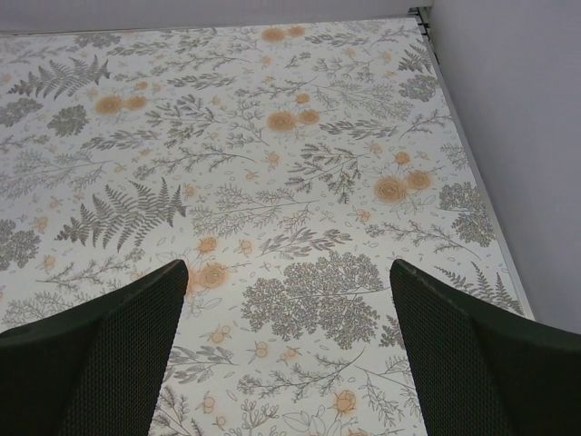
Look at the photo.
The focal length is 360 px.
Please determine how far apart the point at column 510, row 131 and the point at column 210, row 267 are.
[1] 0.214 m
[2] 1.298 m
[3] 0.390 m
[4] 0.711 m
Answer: 3
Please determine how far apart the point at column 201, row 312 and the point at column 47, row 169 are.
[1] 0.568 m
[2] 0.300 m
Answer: 2
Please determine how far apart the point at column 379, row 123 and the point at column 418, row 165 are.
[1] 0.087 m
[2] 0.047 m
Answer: 1
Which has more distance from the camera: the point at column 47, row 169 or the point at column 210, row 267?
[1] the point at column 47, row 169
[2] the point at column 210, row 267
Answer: 1
